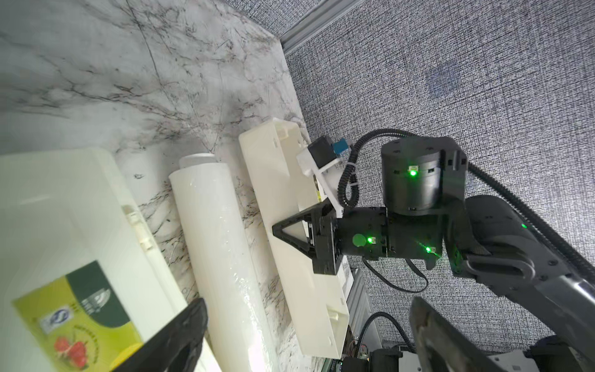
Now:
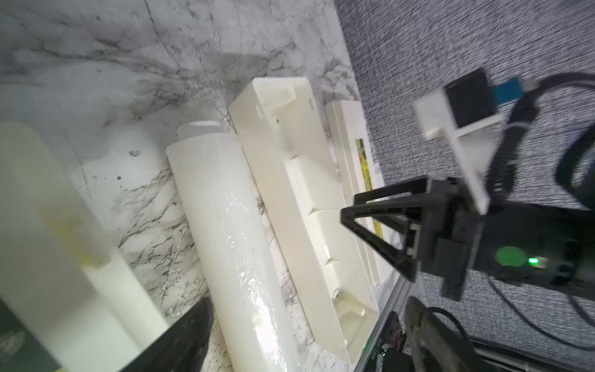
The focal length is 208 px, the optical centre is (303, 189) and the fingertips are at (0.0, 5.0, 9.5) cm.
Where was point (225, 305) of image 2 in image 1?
[213, 305]
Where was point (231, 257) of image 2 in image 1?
[219, 266]
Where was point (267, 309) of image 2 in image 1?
[250, 306]
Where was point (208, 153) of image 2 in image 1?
[205, 178]
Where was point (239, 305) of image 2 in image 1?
[224, 306]
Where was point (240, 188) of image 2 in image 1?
[230, 206]
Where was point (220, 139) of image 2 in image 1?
[215, 167]
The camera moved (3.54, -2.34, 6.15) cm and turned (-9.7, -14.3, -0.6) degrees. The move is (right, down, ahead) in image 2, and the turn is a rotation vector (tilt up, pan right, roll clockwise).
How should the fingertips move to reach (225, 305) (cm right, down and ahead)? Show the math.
Match in image 1: (213, 305)
Lens distortion: small
With the camera's turn undone = (213, 305) rotated by (9.7, 14.3, 0.6) degrees = (273, 256)
Parallax in y = 256 - 305 = -49 px
Pixels from centre = 256 - 189 = 67 px
Depth = (focal length · move down - pixels from centre · move ahead) / parallax = (208 · (-2.34) - 67 · 6.15) / (-49) = (-486.72 - 412.05) / (-49) = -898.77 / (-49) = 18.3 cm
Right of the camera ≈ -6.9 cm
Down from the camera ≈ 9.5 cm
Offset = (right, down, depth) - fingertips = (-6.9, 9.5, 18.3) - (0.0, 5.0, 9.5) = (-6.9, 4.5, 8.8) cm
Between the fingers? no
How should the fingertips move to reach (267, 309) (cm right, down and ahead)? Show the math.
Match in image 1: (250, 306)
Lens distortion: small
With the camera's turn undone = (250, 306) rotated by (9.7, 14.3, 0.6) degrees = (304, 260)
Parallax in y = 260 - 309 = -49 px
Pixels from centre = 260 - 189 = 71 px
Depth = (focal length · move down - pixels from centre · move ahead) / parallax = (208 · (-2.34) - 71 · 6.15) / (-49) = (-486.72 - 436.65) / (-49) = -923.37 / (-49) = 18.8 cm
Right of the camera ≈ -3.3 cm
Down from the camera ≈ 10.1 cm
Offset = (right, down, depth) - fingertips = (-3.3, 10.1, 18.8) - (0.0, 5.0, 9.5) = (-3.3, 5.1, 9.3) cm
Between the fingers? no
